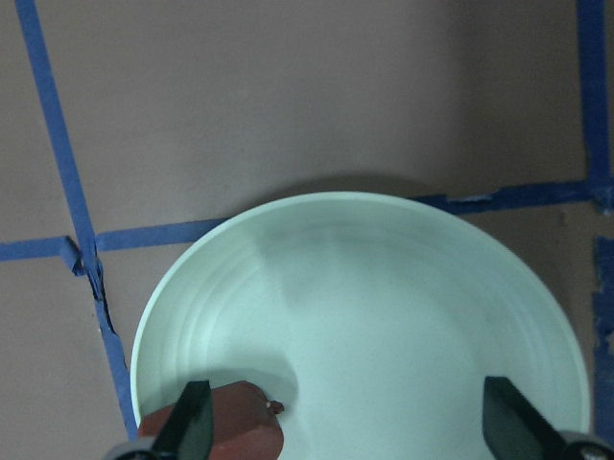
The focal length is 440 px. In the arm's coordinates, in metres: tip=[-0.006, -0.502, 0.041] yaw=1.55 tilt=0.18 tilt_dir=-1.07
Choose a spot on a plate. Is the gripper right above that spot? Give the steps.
Plate: at (369, 309)
Going straight down, the gripper lands at: (353, 332)
Error right in the image ≈ 0.008 m
Error up in the image ≈ 0.012 m
Image right, in the arm's axes = (cos(yaw), sin(yaw)) = (cos(1.55), sin(1.55)) = (0.021, 1.000)
Image up, in the arm's axes = (-sin(yaw), cos(yaw)) = (-1.000, 0.021)
Move = error right × image right + error up × image up = 0.008 × (0.021, 1.000) + 0.012 × (-1.000, 0.021) = (-0.012, 0.008) m
Target = tip + move = (-0.006, -0.502) + (-0.012, 0.008) = (-0.018, -0.494) m
Distance to move = √((-0.012)² + 0.008²) = 0.014 m
Lined up (within 0.02 m)? 0.014 < 0.02, so yes
